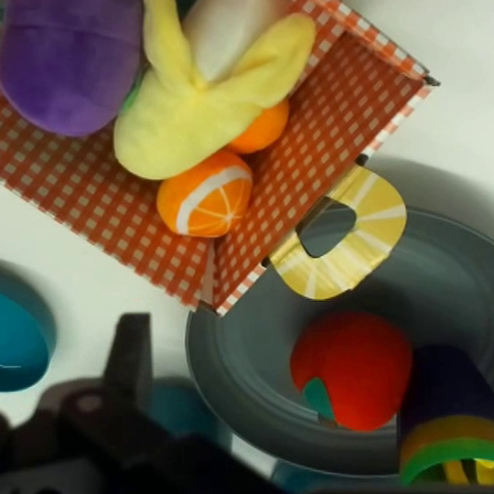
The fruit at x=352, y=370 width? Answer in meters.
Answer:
around 0.078 meters
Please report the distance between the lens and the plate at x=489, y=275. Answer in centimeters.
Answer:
around 44.0 centimeters
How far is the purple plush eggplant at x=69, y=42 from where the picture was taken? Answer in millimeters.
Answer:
around 295 millimeters
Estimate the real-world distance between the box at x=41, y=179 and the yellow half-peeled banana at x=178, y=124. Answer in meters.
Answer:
around 0.093 meters
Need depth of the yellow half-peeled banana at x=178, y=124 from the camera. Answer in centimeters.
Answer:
around 32.4 centimeters
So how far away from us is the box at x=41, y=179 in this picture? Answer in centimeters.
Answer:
around 37.2 centimeters
